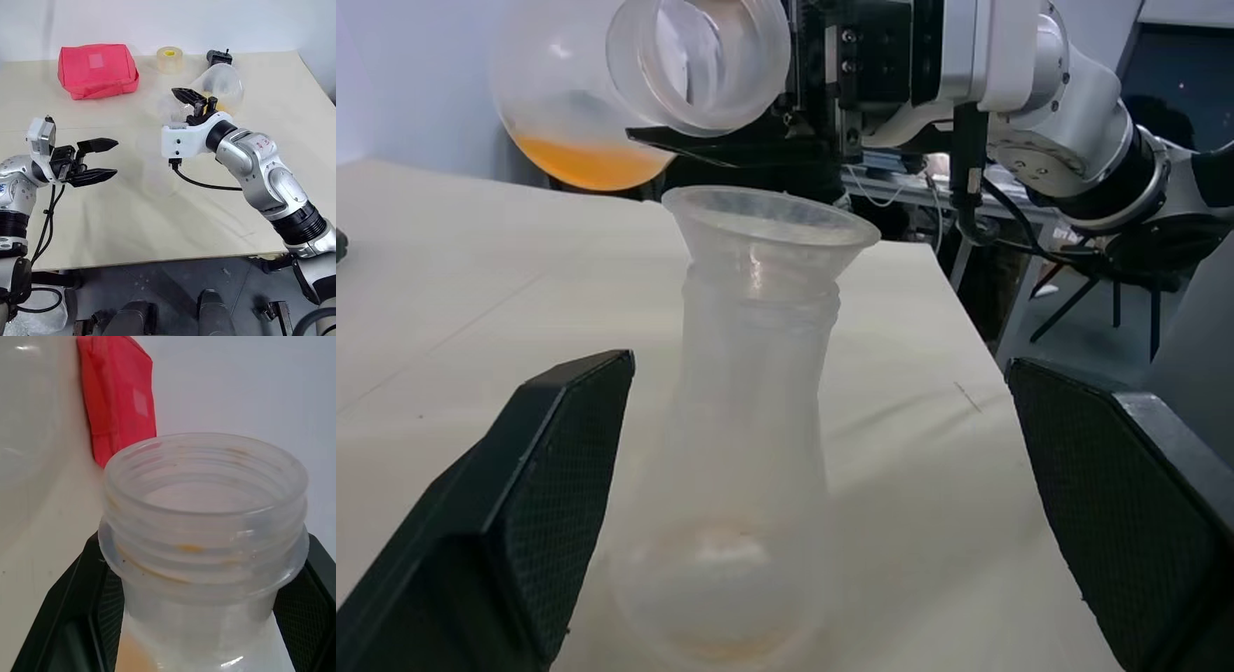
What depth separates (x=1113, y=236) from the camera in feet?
1.068

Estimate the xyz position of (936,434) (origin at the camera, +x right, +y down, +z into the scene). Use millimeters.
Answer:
(100, 60, 351)

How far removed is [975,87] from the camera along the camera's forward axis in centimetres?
19.7

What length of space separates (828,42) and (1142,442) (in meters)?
0.172

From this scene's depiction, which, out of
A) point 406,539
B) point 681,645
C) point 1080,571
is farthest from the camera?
point 681,645

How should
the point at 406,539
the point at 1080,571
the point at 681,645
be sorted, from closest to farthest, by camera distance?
the point at 406,539
the point at 1080,571
the point at 681,645

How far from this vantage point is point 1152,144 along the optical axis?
30.1cm

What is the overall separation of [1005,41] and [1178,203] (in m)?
0.188

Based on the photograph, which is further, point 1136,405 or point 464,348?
point 464,348

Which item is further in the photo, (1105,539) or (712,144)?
(712,144)

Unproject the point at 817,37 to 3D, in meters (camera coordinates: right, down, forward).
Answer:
(0.013, -0.106, 0.191)

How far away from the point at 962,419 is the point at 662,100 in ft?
0.946

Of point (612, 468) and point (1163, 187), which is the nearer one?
point (612, 468)

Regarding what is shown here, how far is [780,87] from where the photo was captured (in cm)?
18.3

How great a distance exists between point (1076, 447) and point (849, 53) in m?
0.161

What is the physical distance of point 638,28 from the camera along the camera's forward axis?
17.0cm

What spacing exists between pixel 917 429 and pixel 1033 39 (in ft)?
0.757

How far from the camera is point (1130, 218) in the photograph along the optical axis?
30.8 cm

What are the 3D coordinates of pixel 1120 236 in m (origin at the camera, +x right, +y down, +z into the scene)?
(0.202, -0.063, 0.324)

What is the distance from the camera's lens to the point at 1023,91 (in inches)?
7.99

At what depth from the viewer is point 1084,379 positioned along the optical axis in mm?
79

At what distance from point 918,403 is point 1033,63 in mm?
237

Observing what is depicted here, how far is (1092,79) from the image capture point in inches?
10.05
